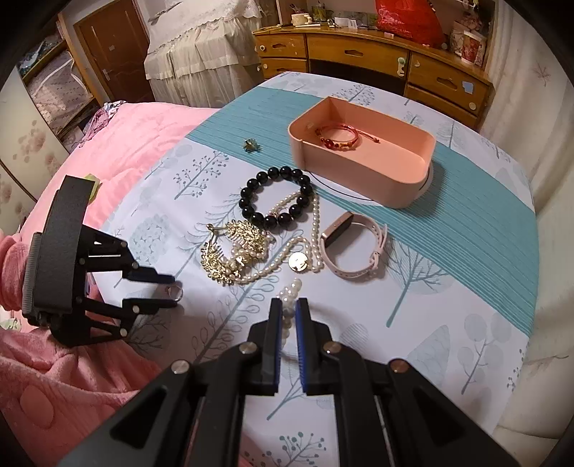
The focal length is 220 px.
Q1. Please report the distance between the lens and the surface at (263, 296). Round it.
A1. Roughly 21 centimetres.

Q2. I'm wondering how far the pink box at (362, 151) is from the surface at (188, 239). Round it.
A2. Around 26 centimetres, point to point.

Q3. Quick one: depth of the surface at (350, 174)? Round it.
A3. 23 centimetres from the camera.

Q4. Of the surface at (373, 224) and the pink box at (362, 151), which lies nearer to the camera?
A4. That's the surface at (373, 224).

Q5. Measure the surface at (233, 425) to the surface at (119, 153), straight line. Round it.
A5. Roughly 104 centimetres.

Q6. How far is the surface at (465, 268) from where the picture was taken? Round it.
A6. Roughly 19 centimetres from the viewpoint.

Q7. What's the camera's distance to the surface at (233, 425)? Round it.
A7. Roughly 4 centimetres from the viewpoint.

Q8. I want to know how far the surface at (188, 239) is from the camera. Round it.
A8. Close to 25 centimetres.

